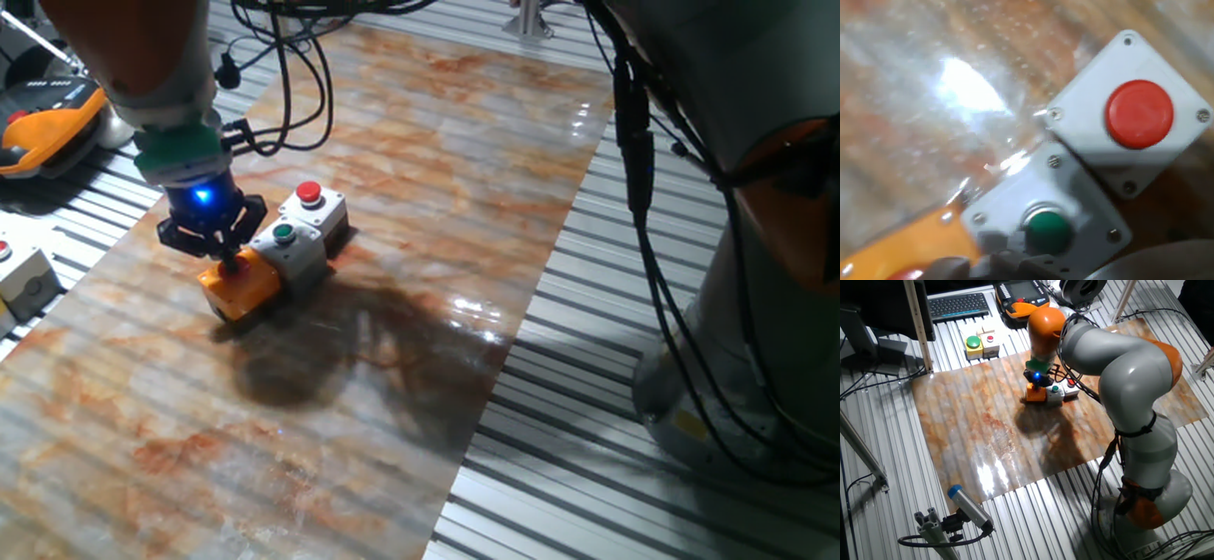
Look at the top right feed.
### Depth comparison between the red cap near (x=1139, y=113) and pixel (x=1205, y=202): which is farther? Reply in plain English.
Pixel (x=1205, y=202) is further.

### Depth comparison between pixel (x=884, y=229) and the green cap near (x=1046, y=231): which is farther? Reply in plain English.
Pixel (x=884, y=229) is further.

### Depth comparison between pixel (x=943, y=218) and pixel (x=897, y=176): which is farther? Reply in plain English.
Pixel (x=897, y=176) is further.

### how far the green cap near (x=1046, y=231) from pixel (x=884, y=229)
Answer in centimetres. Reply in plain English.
That's roughly 13.8 cm.

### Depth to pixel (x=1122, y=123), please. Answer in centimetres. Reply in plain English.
Pixel (x=1122, y=123) sits about 22.1 cm away.

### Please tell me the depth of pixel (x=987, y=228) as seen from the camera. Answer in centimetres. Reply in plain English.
Depth: 24.1 cm.

